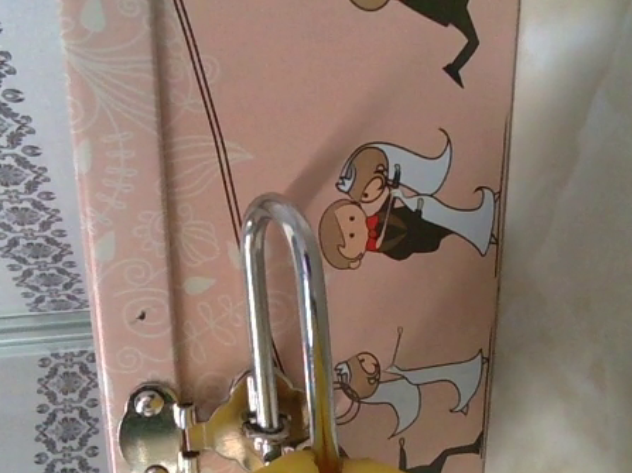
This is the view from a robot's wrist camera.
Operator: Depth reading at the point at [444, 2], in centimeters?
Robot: 11.0 cm.
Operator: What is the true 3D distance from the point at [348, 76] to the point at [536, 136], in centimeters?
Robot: 3.9 cm.
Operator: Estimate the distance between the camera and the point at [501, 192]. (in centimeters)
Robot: 12.2 cm.
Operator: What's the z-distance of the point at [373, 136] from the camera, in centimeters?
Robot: 11.3 cm.
